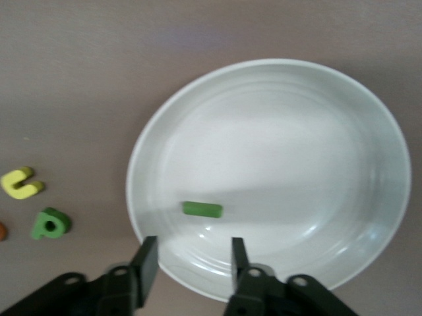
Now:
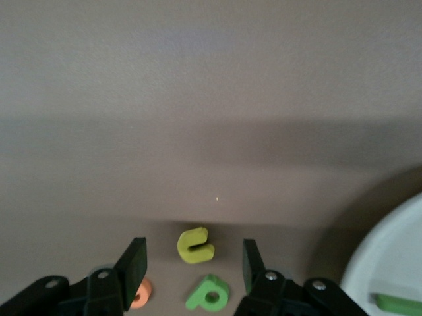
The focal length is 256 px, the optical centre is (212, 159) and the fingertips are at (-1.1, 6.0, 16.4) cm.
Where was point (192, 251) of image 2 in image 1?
[18, 188]
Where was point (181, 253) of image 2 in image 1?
[8, 191]
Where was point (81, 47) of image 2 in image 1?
out of view
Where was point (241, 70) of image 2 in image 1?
out of view
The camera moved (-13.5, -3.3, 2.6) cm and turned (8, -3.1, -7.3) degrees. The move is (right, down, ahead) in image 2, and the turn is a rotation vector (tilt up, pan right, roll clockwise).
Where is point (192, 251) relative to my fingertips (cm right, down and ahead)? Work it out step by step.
Same point in image 1: (18, 188)
Lens distortion: small
With the camera's turn undone = (18, 188) rotated by (-8, 3.1, 7.3) degrees = (31, 199)
Shift in x = 31 - 192 = -161 px
Pixels from centre = 31 - 212 = -181 px
Depth = (focal length × move right - pixels from centre × move ahead) / shift = (256 × (-13.5) - (-181) × 2.6) / (-161) = (-3456 - (-470.6)) / (-161) = -2985.4 / (-161) = 18.5 cm
Right of the camera = (x - centre x) × depth / focal length = (192 - 212) × 18.5 / 256 = -1.4 cm
Down from the camera = (y - centre y) × depth / focal length = (251 - 159) × 18.5 / 256 = 6.6 cm
Offset = (right, down, depth) - fingertips = (-1.4, 6.6, 18.5) - (-1.1, 6.0, 16.4) = (-0.3, 0.6, 2.1) cm
If I closed now, would that point be between the fingertips? no
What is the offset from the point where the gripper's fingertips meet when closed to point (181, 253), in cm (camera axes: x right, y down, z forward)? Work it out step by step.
Same point in image 1: (8, 191)
Lens distortion: small
With the camera's turn undone = (8, 191) rotated by (-8, 3.1, 7.3) degrees = (21, 201)
Shift in x = 21 - 181 = -160 px
Pixels from centre = 21 - 212 = -191 px
Depth = (focal length × move right - pixels from centre × move ahead) / shift = (256 × (-13.5) - (-191) × 2.6) / (-160) = (-3456 - (-496.6)) / (-160) = -2959.4 / (-160) = 18.5 cm
Right of the camera = (x - centre x) × depth / focal length = (181 - 212) × 18.5 / 256 = -2.2 cm
Down from the camera = (y - centre y) × depth / focal length = (253 - 159) × 18.5 / 256 = 6.8 cm
Offset = (right, down, depth) - fingertips = (-2.2, 6.8, 18.5) - (-1.1, 6.0, 16.4) = (-1.1, 0.8, 2.1) cm
If I closed now, would that point be between the fingertips? no
